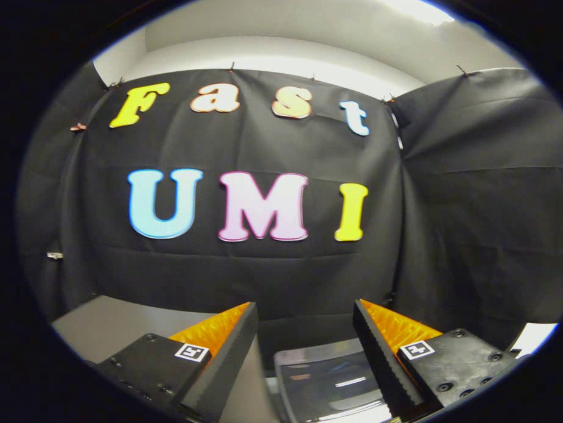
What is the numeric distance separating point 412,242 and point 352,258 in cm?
30.8

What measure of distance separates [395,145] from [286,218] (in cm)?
69.4

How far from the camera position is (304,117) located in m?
0.73

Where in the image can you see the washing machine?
(333,377)

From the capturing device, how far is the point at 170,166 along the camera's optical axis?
606 mm

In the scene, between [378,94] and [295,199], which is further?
[378,94]

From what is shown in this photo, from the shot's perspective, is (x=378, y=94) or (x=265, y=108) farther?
(x=378, y=94)

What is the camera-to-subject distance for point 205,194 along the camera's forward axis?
628mm

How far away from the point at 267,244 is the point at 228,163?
348 millimetres

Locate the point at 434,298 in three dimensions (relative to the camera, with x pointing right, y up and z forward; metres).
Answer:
(0.642, -0.438, 0.563)

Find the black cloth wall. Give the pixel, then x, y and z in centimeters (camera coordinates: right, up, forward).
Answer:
(461, 225), at (70.1, -5.8, 52.5)

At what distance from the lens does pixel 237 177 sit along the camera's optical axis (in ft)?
2.15

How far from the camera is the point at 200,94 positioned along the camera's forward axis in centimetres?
64.9

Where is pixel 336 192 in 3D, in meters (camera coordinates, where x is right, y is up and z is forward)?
(0.209, 0.082, 0.723)

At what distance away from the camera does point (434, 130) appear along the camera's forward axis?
1.968 ft

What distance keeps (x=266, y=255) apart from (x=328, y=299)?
318 mm

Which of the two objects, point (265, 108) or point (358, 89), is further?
point (358, 89)

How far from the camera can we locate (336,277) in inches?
27.18

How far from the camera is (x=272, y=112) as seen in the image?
703mm
